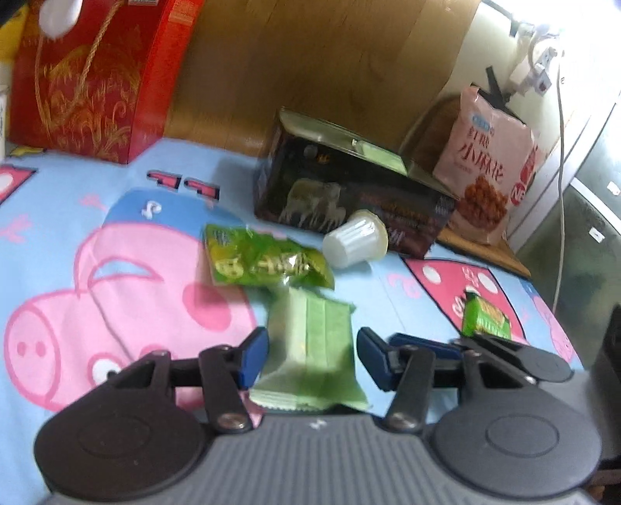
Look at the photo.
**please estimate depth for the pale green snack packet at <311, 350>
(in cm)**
14.7 centimeters

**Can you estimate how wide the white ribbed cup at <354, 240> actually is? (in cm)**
4.1 centimeters

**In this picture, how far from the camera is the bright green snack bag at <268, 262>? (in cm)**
19.0 centimeters

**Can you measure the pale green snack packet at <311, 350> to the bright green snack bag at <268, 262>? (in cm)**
7.0 centimeters

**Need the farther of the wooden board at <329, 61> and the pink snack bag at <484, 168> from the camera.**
The pink snack bag

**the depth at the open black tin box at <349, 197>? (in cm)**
25.4 centimeters

